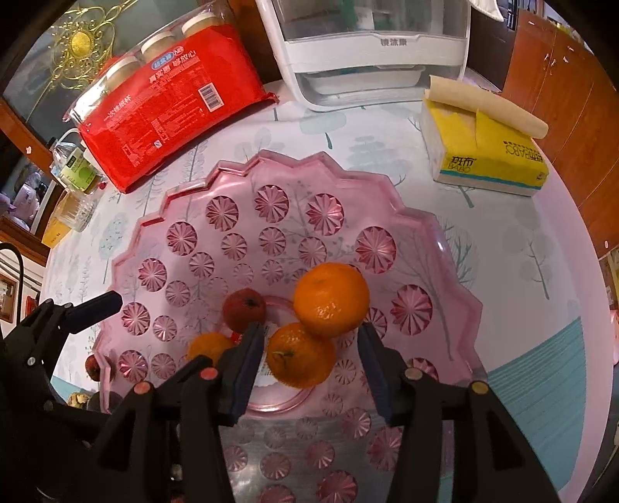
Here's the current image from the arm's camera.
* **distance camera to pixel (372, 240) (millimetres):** 145
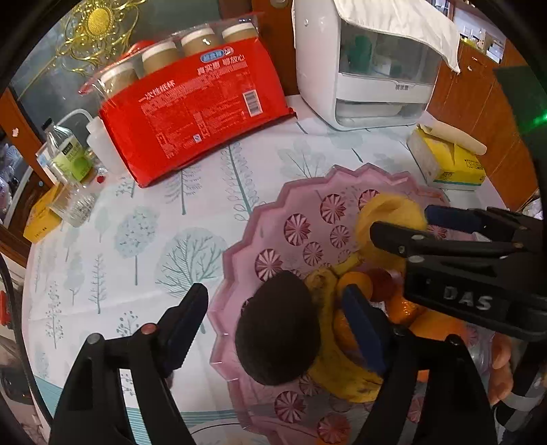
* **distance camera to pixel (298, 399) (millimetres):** 127
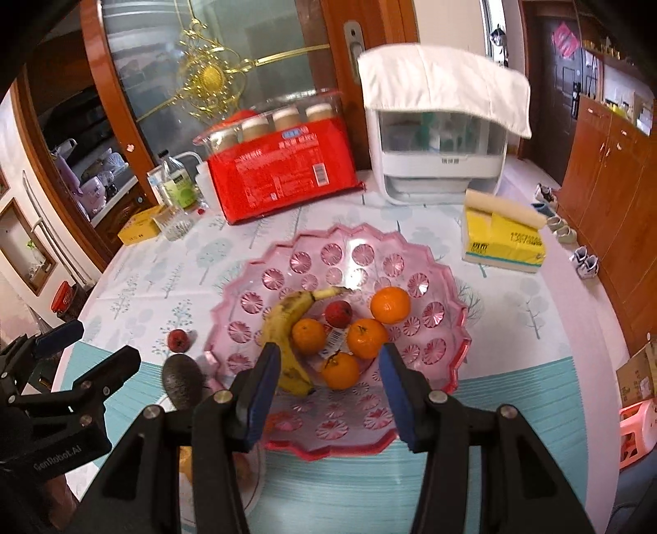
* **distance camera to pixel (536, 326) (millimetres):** 249
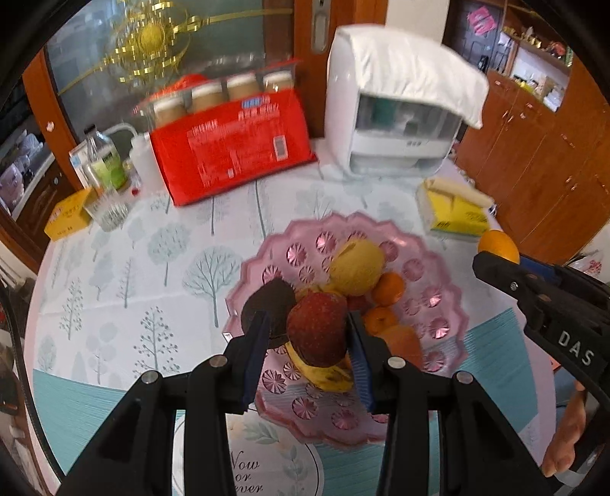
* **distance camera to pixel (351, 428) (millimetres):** 181
